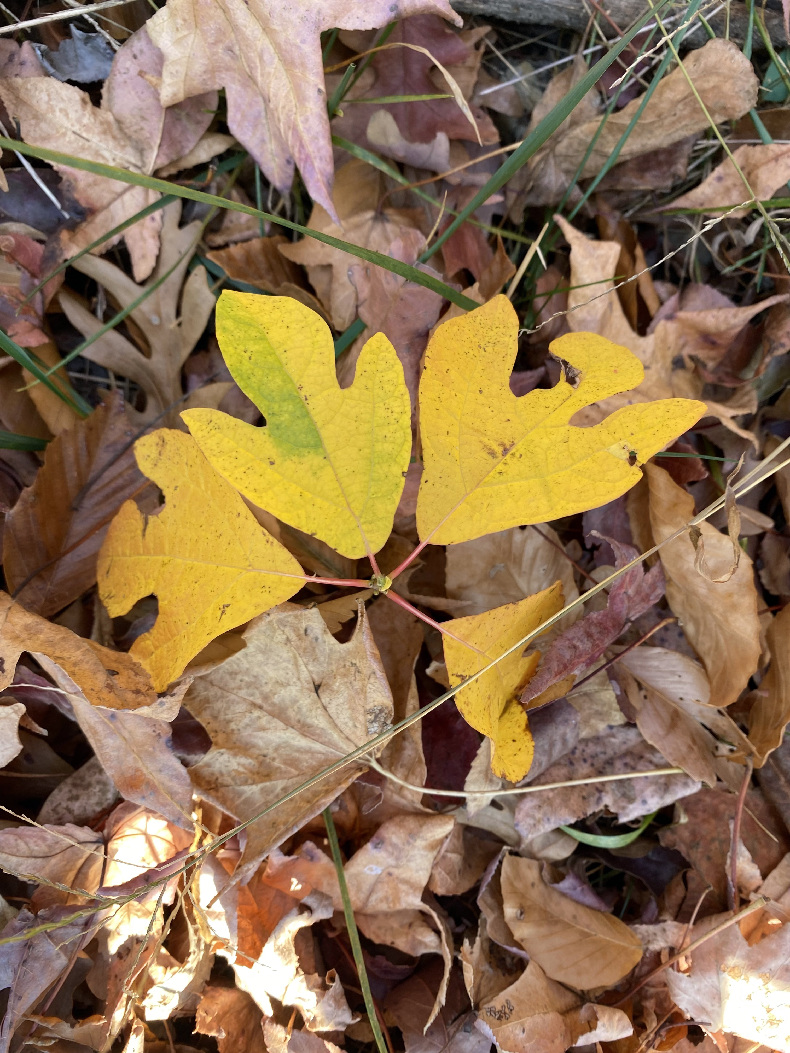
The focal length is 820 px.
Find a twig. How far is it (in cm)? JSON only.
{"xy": [520, 791], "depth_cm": 30.9}
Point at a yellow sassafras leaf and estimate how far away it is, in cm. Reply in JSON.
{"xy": [527, 431], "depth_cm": 26.4}
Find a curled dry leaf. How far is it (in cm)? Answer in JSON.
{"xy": [286, 720], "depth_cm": 29.1}
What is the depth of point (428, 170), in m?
0.338
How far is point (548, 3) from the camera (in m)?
0.329
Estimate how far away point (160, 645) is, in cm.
27.6
